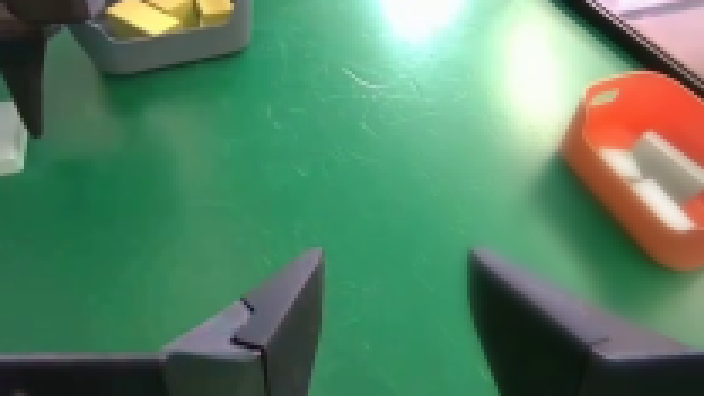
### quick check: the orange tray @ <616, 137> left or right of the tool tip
right

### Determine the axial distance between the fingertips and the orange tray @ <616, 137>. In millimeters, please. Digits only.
260

